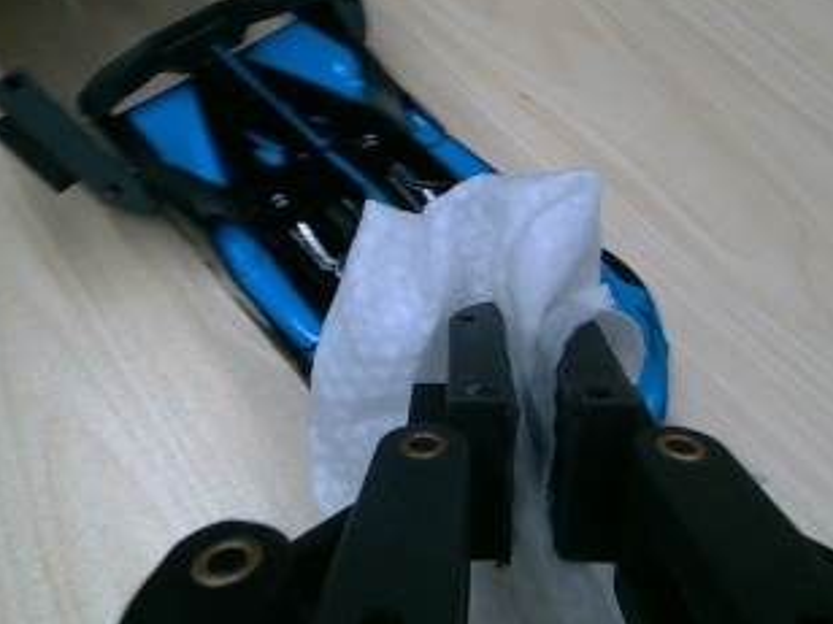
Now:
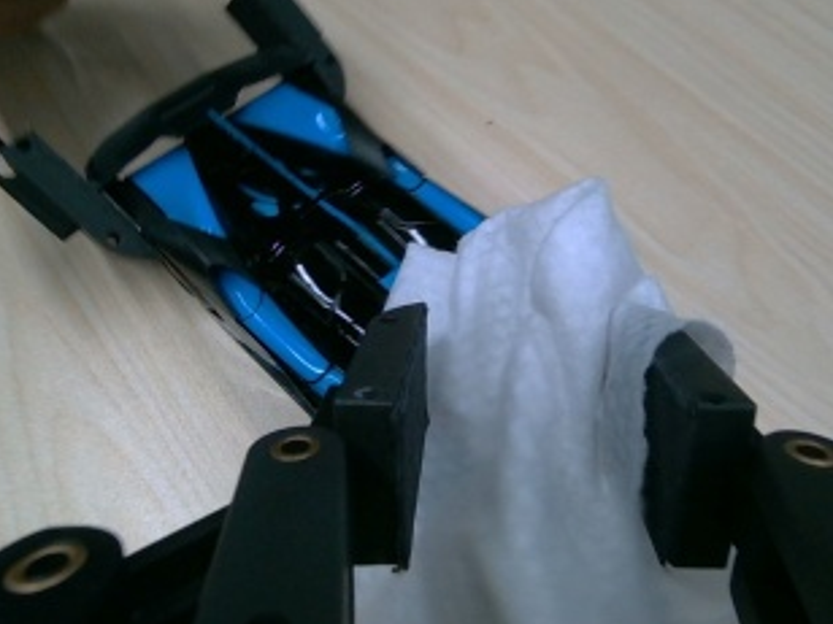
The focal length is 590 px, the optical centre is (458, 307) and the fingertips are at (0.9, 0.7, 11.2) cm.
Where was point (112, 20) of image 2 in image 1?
out of view
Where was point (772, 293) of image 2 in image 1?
out of view
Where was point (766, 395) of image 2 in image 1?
[829, 411]
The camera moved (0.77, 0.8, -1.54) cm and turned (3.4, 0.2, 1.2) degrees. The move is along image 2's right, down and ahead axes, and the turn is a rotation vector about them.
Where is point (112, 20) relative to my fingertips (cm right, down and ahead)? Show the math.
Same point in image 1: out of view, so can't triangulate
Depth ≈ 22.6 cm
Right of the camera ≈ -13.4 cm
Down from the camera ≈ -11.2 cm
Offset = (right, down, depth) − fingertips = (-13.4, -11.2, 22.6) − (0.9, 0.7, 11.2) = (-14.3, -11.9, 11.4) cm
Between the fingers? no
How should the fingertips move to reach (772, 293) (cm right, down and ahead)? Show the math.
Same point in image 1: out of view, so can't triangulate
Depth ≈ 16.9 cm
Right of the camera = (x − centre x) × depth ÷ focal length = (772 − 458) × 16.9 ÷ 590 = 9.0 cm
Down from the camera = (y − centre y) × depth ÷ focal length = (293 − 307) × 16.9 ÷ 590 = -0.4 cm
Offset = (right, down, depth) − fingertips = (9.0, -0.4, 16.9) − (0.9, 0.7, 11.2) = (8.1, -1.1, 5.7) cm
Between the fingers? no
